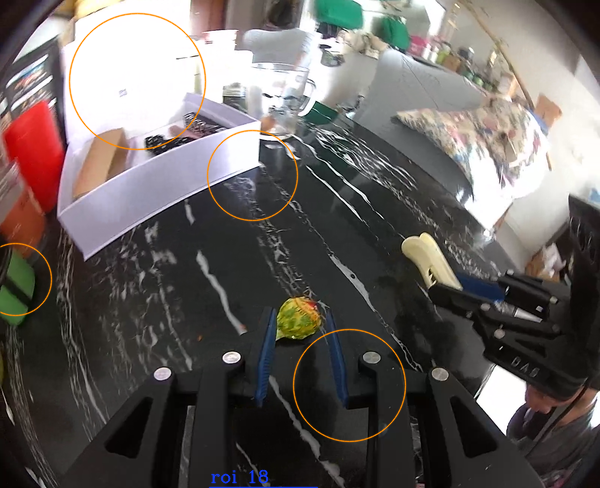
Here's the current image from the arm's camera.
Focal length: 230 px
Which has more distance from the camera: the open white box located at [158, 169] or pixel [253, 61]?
pixel [253, 61]
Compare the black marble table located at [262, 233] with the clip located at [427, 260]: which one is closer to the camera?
the clip
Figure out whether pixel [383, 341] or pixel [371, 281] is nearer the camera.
pixel [383, 341]
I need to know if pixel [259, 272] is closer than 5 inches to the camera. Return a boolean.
false
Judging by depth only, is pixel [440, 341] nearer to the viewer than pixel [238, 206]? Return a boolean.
true
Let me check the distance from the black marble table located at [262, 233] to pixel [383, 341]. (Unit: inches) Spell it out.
five inches
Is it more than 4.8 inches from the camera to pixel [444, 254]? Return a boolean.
true
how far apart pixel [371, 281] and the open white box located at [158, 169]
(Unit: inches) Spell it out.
eight inches
